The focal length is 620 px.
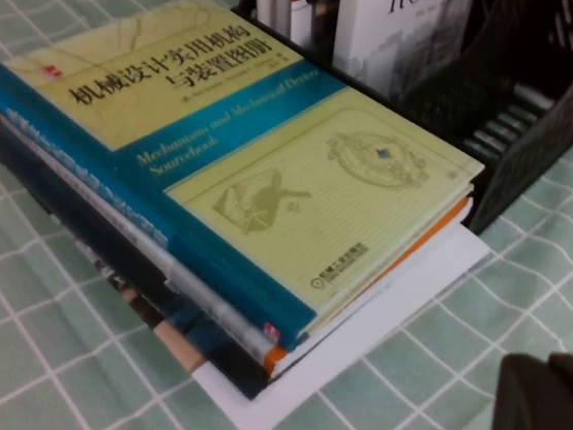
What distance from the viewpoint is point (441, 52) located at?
55.2 centimetres

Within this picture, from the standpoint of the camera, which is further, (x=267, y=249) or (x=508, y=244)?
(x=508, y=244)

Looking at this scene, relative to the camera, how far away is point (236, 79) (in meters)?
0.418

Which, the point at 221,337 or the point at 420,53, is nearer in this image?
the point at 221,337

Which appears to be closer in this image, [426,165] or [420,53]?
[426,165]

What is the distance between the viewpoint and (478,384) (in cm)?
37.4

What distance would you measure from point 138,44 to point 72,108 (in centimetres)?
7.8

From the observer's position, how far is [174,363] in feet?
1.180

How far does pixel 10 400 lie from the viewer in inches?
13.11

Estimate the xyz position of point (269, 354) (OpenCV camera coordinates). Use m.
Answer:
(-0.008, 0.068, 0.304)

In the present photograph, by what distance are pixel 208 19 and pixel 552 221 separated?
0.302 m

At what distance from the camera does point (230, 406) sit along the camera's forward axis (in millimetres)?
301

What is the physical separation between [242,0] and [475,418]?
1.117 feet

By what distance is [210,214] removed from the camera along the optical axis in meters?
0.334

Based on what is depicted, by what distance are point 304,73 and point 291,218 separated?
0.135 meters

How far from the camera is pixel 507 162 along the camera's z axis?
40.8 cm

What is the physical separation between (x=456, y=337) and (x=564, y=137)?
21.9 cm

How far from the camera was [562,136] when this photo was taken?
509mm

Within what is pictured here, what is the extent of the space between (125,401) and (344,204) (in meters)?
0.162

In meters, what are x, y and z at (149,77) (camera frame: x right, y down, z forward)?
(-0.089, -0.090, 0.408)

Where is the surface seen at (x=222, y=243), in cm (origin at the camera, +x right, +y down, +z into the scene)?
(-3.3, 1.5, 32.2)
